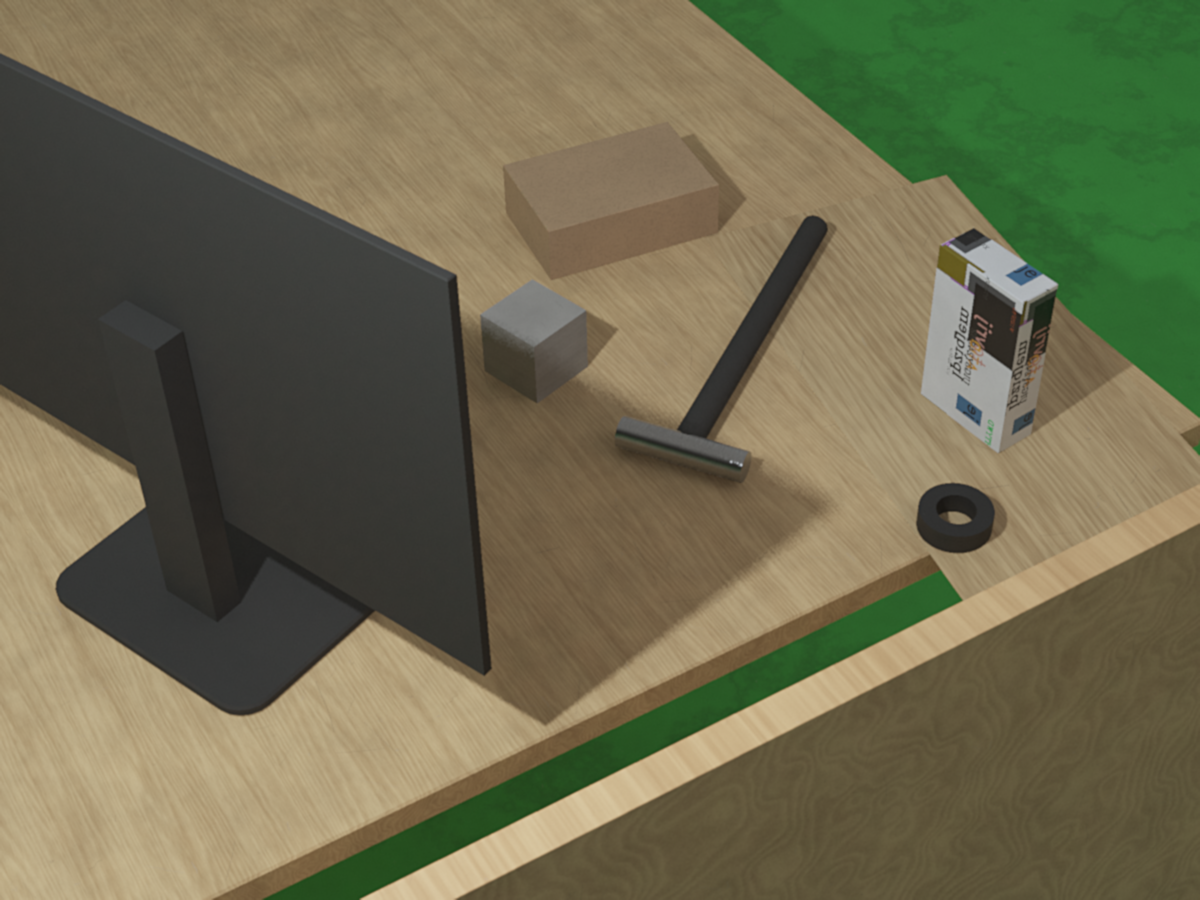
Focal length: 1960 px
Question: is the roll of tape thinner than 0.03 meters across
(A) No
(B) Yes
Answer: (A)

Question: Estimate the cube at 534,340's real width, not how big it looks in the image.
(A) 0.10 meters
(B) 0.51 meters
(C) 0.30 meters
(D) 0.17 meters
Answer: (A)

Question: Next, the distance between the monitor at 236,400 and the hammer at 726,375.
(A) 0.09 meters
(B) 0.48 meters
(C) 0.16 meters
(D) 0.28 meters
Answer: (B)

